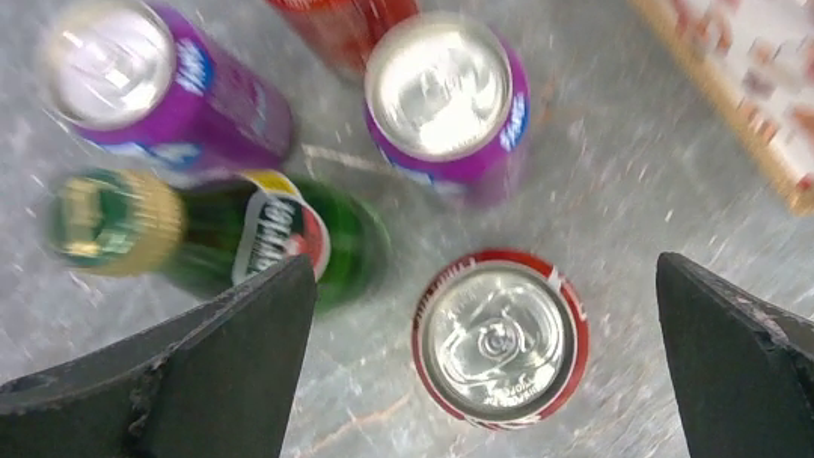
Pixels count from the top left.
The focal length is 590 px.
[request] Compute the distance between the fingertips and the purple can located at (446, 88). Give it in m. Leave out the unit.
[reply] 0.09
